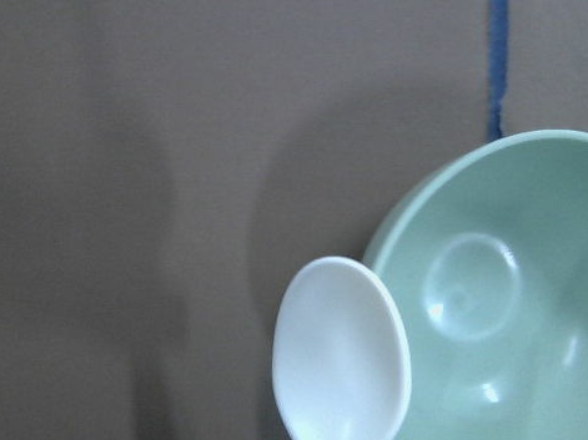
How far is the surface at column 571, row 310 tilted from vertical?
45 degrees
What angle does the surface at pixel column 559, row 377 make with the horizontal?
46 degrees
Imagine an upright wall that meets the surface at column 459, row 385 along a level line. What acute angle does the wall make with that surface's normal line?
14 degrees
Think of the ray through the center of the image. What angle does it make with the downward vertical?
14 degrees
